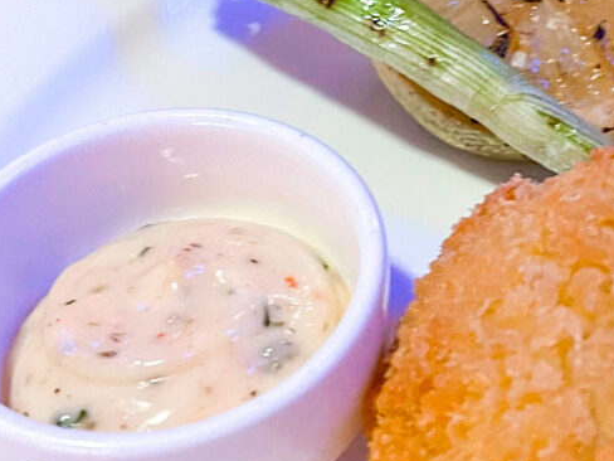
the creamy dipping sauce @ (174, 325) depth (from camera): 20.6 cm.
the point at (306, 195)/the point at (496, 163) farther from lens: The point at (496, 163).
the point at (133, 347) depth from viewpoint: 20.4 cm.
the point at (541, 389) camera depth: 18.4 cm.
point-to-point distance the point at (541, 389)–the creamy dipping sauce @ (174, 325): 5.3 cm.
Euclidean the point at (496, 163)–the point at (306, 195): 4.4 cm.
